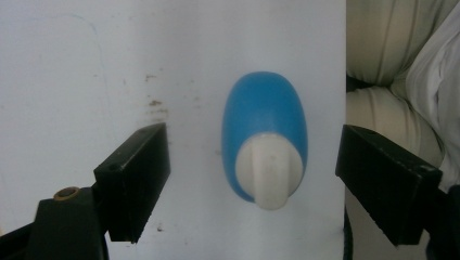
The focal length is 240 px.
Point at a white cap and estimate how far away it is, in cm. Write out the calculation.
Location: (269, 160)
Opposite edges: (244, 143), (292, 192)
Apparent size = √((292 − 244)² + (192 − 143)²) = 69 px
Physical size ≈ 3.3 cm
Depth = focal length × physical size / apparent size = 240 × 3.3 / 69 = 11.5 cm
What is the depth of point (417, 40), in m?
0.358
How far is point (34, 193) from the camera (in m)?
0.337
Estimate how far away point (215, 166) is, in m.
0.312
